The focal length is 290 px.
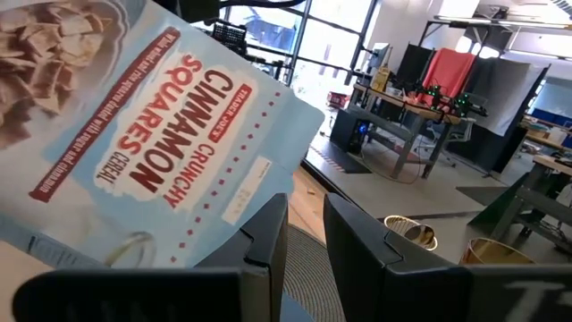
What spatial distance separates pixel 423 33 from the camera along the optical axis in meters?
4.868

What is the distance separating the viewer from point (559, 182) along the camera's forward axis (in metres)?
2.389

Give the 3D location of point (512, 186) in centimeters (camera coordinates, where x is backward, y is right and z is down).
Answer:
(-247.6, 194.7, 21.8)

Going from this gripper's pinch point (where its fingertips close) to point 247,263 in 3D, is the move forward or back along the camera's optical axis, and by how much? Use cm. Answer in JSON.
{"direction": "back", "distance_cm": 4.9}

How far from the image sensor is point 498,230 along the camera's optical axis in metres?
2.623

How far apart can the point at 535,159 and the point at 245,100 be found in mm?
2964

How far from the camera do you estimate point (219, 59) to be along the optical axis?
0.770 feet

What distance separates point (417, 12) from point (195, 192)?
5.636m

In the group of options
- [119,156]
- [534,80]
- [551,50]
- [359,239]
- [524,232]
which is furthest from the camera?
[551,50]

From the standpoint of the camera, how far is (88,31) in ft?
0.706

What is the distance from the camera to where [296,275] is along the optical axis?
1.441 ft

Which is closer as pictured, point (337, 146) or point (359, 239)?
point (359, 239)

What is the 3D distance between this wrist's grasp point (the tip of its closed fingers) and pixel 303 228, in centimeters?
46.3

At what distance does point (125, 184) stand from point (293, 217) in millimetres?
410

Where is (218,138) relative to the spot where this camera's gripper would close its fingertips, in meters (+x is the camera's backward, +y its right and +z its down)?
(-0.113, -0.061, -0.036)

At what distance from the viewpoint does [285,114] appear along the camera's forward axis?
23.1 centimetres

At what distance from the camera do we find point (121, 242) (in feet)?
0.651

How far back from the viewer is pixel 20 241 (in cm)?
18.8

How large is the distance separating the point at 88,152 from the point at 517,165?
5.871m

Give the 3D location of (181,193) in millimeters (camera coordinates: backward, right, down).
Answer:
(-211, -74, 24)

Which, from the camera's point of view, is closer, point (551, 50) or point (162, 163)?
point (162, 163)

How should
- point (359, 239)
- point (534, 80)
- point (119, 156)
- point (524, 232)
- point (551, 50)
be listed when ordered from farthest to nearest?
point (551, 50) → point (534, 80) → point (524, 232) → point (119, 156) → point (359, 239)

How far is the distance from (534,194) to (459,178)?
1679mm

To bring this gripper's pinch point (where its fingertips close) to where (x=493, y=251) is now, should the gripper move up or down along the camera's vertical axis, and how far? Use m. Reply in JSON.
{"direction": "down", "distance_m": 0.091}

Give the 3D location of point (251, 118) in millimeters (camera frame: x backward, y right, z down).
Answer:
(-229, -26, -33)

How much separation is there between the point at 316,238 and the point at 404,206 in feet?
8.233

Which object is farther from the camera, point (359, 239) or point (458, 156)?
point (458, 156)
